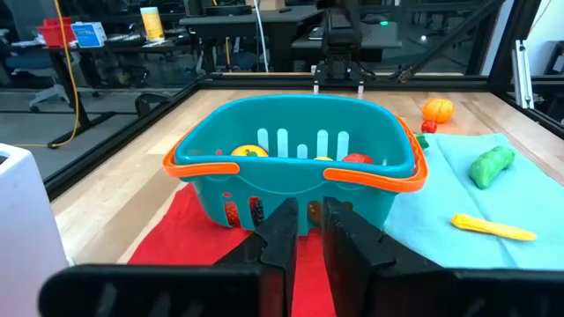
### If the robot moves its gripper to the right, does the gripper move away from the red cloth at (187, 240)?
(a) Yes (b) No
a

### Does 81 mm of forward motion undershoot the red cloth at (187, 240), in terms of where the gripper's fingertips end up?
(a) Yes (b) No
a

### To get to the red cloth at (187, 240), what vertical direction in the photo does the yellow toy lemon at (253, 149) need to move in?
(a) down (b) up
a

